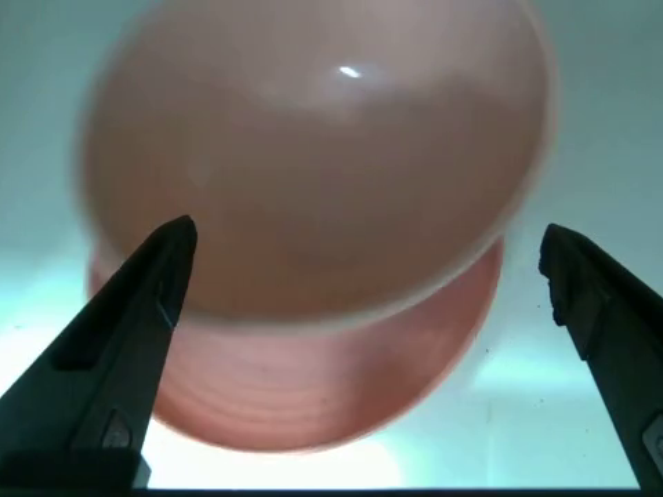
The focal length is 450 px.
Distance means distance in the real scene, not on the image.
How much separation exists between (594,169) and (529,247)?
0.123 feet

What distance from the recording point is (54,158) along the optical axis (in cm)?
22.1

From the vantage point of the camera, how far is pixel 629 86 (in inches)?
6.61

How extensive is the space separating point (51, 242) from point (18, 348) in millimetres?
47

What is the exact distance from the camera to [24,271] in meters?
0.199

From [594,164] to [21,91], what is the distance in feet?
0.928

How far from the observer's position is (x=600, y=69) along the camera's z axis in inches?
6.84

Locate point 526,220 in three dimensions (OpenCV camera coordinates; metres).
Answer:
(0.070, -0.010, 0.159)

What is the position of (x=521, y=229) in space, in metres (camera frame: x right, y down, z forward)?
(0.068, -0.007, 0.158)

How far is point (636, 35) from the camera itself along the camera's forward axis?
177mm

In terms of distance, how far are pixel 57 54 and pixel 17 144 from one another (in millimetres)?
59

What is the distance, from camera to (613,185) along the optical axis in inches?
6.08

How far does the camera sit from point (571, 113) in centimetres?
16.9

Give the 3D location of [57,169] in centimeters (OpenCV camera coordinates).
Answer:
(-13.2, -3.8, 21.7)

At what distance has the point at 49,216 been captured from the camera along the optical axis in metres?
0.207

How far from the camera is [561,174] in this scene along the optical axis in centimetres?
16.0

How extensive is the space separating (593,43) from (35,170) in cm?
25.9
